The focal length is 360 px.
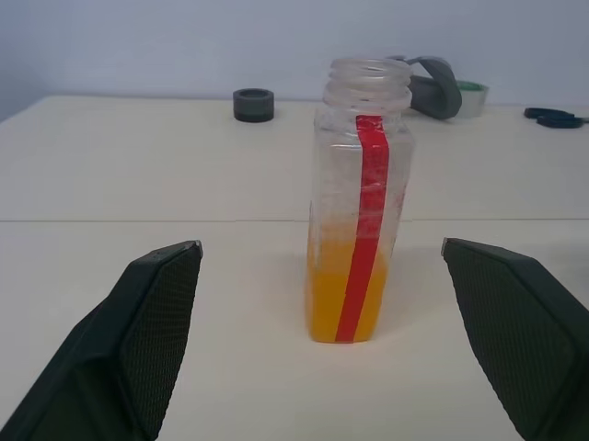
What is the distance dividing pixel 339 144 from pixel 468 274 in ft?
0.253

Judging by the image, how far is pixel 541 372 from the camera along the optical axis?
0.214ft

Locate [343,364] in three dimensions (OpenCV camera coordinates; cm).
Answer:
(2.4, 8.0, 20.4)

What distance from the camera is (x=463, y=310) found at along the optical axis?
9.4cm

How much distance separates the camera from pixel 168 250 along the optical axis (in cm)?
9.0

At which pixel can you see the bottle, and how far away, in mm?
[359,202], 160 mm

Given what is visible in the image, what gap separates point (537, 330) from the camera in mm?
66

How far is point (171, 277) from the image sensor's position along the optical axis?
3.15 inches

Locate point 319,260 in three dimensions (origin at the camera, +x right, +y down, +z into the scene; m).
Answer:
(0.009, 0.019, 0.177)

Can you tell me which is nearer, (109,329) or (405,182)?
(109,329)

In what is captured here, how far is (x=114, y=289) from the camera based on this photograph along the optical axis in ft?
0.229

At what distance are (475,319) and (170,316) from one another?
0.070 m

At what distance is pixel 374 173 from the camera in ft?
0.501

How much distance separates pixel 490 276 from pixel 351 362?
143 mm

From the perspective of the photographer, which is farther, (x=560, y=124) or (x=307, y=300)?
(x=560, y=124)

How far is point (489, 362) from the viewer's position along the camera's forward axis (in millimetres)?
81

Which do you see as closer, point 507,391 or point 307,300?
point 507,391

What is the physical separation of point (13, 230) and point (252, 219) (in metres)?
0.197

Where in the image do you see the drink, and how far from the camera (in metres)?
(350, 294), 0.188 metres
